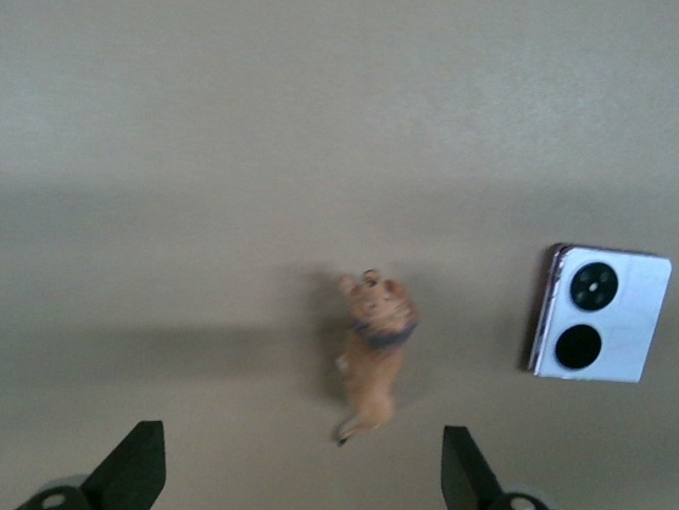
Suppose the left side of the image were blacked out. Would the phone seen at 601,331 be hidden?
no

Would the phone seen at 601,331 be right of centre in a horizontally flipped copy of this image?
no

